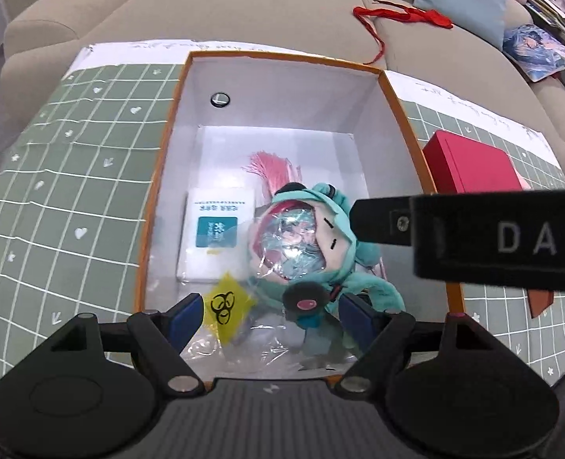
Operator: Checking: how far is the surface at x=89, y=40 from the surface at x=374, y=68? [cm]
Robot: 64.9 centimeters
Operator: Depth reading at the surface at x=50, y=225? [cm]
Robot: 27.3 centimeters
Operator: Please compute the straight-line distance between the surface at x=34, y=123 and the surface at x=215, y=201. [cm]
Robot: 37.7 centimeters
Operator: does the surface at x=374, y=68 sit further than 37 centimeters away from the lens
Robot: No
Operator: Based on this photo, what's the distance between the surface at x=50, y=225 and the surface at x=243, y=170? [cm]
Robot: 25.1 centimeters
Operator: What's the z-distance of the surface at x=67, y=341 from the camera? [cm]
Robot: 7.0 centimeters
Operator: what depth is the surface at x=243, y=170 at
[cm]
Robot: 34.0 centimeters
